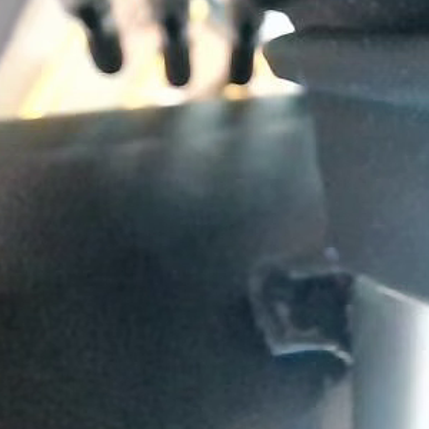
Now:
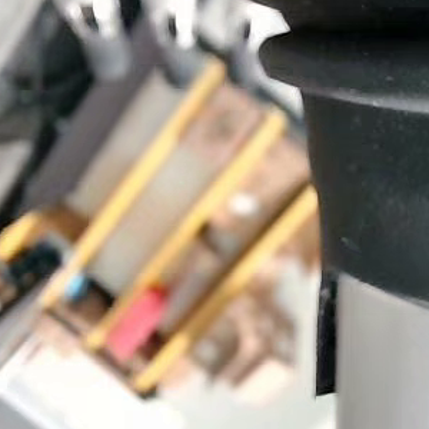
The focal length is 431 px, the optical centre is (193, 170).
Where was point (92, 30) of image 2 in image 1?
moved
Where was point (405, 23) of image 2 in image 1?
on the gripper
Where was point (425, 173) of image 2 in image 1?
on the gripper
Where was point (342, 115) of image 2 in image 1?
on the gripper
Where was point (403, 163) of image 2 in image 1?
on the gripper
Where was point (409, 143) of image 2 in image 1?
on the gripper
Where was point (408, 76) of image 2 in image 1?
on the gripper
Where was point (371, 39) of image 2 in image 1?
on the gripper
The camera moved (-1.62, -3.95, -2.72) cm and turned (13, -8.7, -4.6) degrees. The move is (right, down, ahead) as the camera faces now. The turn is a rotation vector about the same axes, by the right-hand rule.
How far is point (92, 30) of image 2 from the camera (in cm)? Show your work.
In image 1: it moved, so can't triangulate
Depth: about 14.6 cm
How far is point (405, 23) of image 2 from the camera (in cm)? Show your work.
In image 1: it moves with the camera, so can't triangulate
Depth: about 5.9 cm
